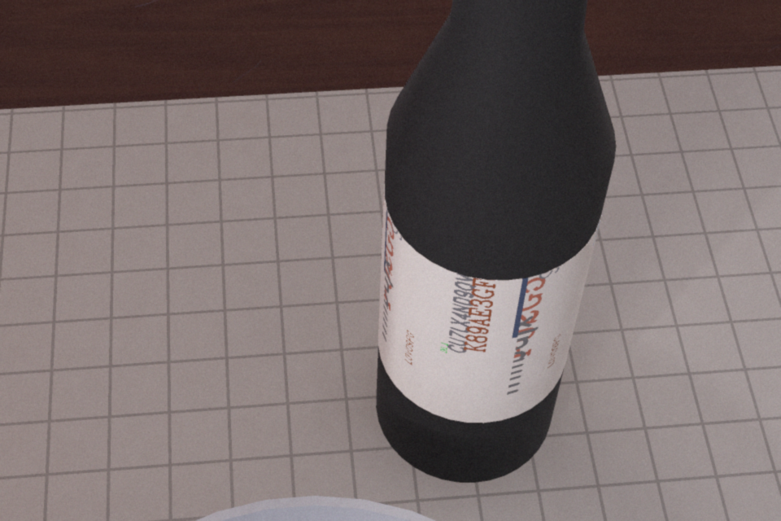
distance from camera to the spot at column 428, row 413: 431 millimeters
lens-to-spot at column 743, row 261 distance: 516 millimeters
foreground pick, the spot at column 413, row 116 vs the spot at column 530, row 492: The spot at column 413, row 116
